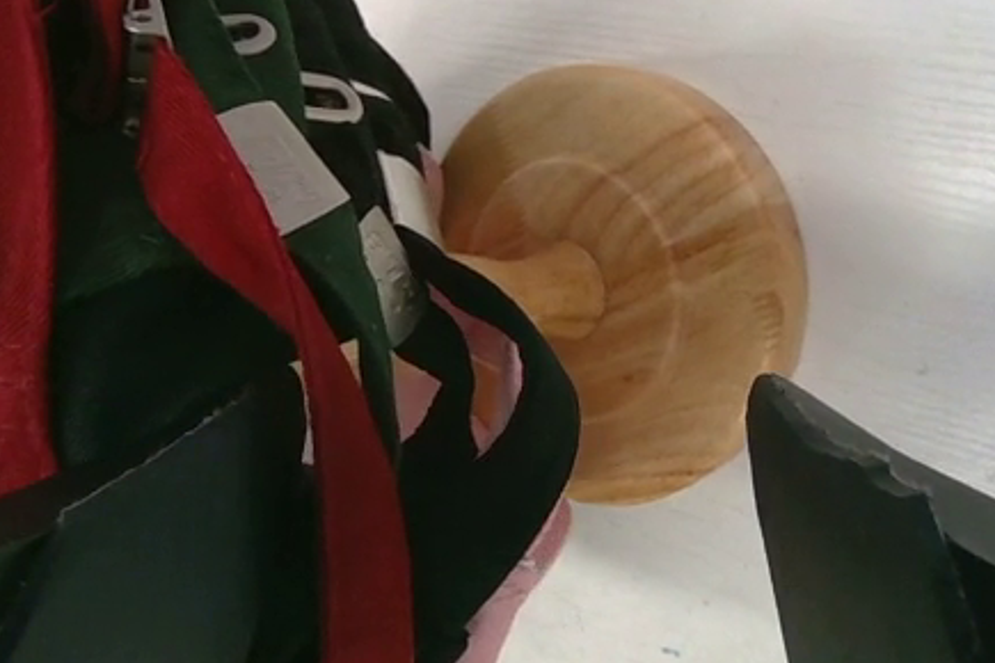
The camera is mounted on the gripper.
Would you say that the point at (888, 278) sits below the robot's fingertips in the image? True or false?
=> False
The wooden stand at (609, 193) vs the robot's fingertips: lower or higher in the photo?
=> Higher
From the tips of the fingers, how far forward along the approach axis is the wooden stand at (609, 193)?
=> 12.0 centimetres
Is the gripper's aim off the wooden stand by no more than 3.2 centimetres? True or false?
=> False
